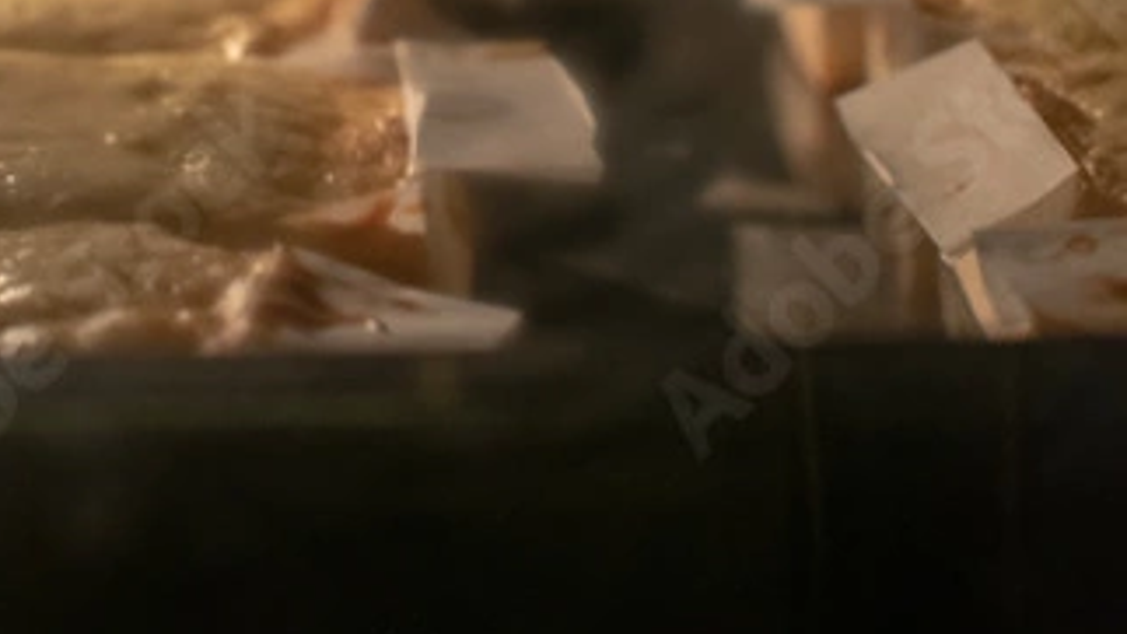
- How far does the white paper liner at [365, 313] lie from the point of view of this shot? Tell me briefly.
- Maybe 824 mm.
